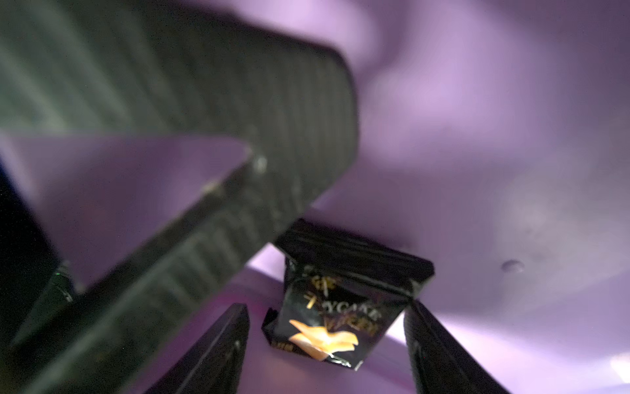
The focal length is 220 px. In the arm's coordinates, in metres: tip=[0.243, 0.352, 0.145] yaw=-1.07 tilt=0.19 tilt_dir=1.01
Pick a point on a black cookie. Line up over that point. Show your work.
Black cookie: pixel (344, 327)
Spot straight below the gripper: (328, 321)
Gap right in the image ≈ 0.007 m
Gap up in the image ≈ -0.002 m
Image right, in the arm's axes = (cos(yaw), sin(yaw)) = (cos(-1.07), sin(-1.07)) = (0.480, -0.877)
Image up, in the arm's axes = (-sin(yaw), cos(yaw)) = (0.877, 0.480)
Move = gap right × image right + gap up × image up = 0.007 × (0.480, -0.877) + (-0.002) × (0.877, 0.480) = (0.002, -0.007) m
New position = tip + move = (0.243, 0.352) + (0.002, -0.007) = (0.245, 0.345) m
Length of the move = √(0.002² + (-0.007)²) = 0.007 m
Lined up already (within 0.02 m)? 0.007 < 0.02, so yes
